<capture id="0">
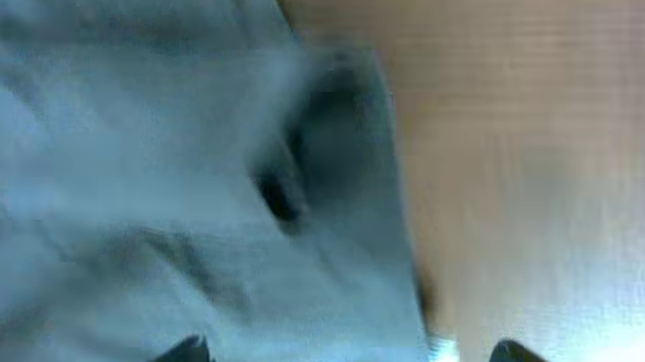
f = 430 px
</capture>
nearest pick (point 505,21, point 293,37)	point 505,21
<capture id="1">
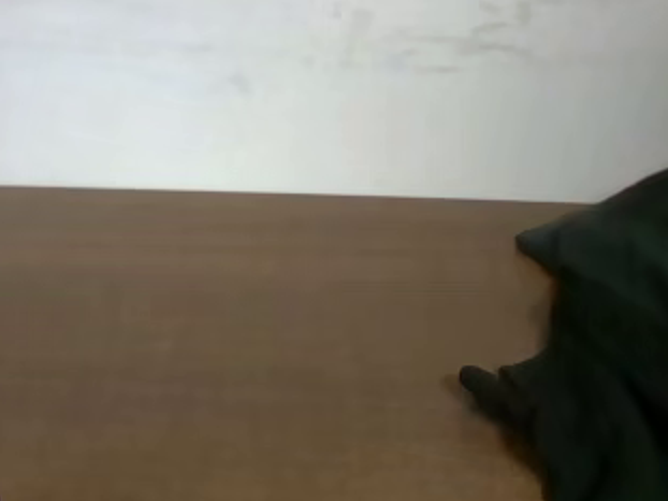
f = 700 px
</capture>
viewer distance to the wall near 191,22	563 mm
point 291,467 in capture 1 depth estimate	333 mm
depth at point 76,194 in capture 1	616 mm
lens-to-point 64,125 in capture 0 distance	208 mm
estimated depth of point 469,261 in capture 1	527 mm
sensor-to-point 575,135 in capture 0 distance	147 mm
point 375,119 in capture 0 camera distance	166 mm
